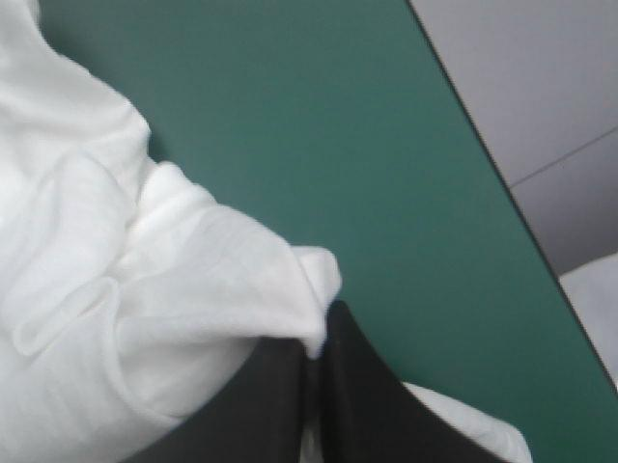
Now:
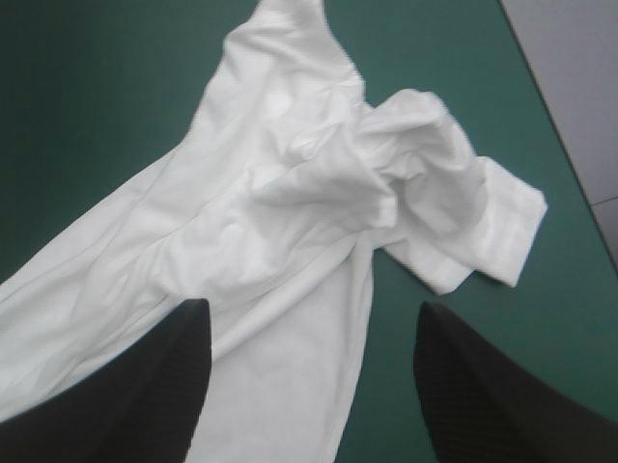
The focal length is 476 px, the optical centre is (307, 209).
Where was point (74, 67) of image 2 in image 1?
out of view
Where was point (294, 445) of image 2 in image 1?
out of view
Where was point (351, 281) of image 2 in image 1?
hidden
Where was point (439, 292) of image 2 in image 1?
hidden
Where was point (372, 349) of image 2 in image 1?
out of view
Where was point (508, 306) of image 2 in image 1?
hidden
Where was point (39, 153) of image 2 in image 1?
out of view
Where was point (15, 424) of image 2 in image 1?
on the gripper
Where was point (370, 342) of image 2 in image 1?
out of view
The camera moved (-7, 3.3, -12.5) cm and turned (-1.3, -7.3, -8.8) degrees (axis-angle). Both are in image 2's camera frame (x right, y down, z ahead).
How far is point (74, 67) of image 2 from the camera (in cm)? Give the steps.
Same point in image 1: out of view, so can't triangulate
Estimated depth: about 37.6 cm
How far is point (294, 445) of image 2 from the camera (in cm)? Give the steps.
Same point in image 1: out of view, so can't triangulate
Estimated depth: about 32.7 cm
